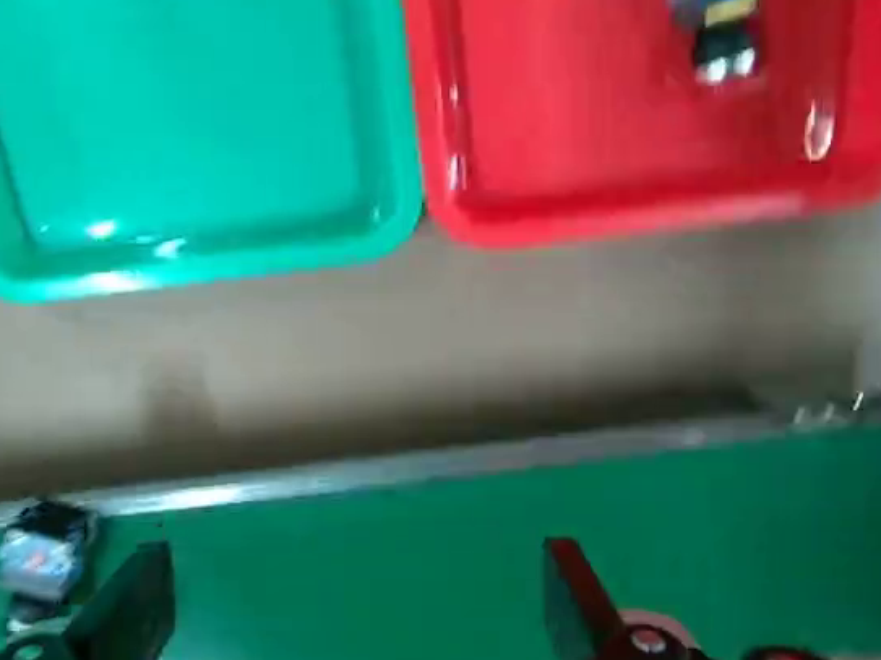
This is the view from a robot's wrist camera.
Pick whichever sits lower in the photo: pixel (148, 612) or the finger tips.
pixel (148, 612)

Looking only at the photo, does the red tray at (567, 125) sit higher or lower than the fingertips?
higher

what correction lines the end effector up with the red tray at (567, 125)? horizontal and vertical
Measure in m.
0.102 m right / 0.141 m up

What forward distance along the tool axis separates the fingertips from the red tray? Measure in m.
0.212 m

